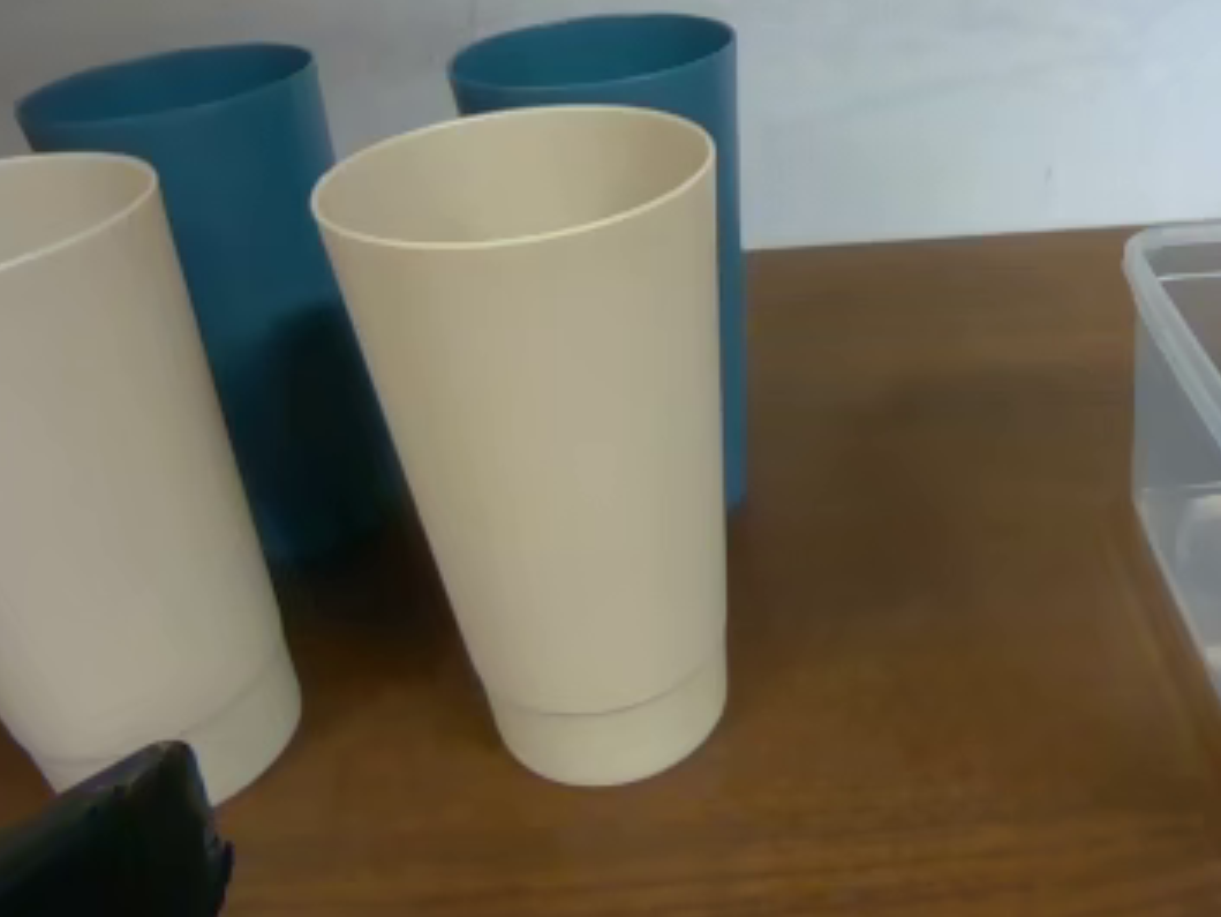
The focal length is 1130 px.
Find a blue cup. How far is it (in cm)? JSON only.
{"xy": [212, 109], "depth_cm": 32.4}
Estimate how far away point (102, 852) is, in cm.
7.9
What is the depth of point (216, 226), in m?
0.338
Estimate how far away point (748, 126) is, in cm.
59.6
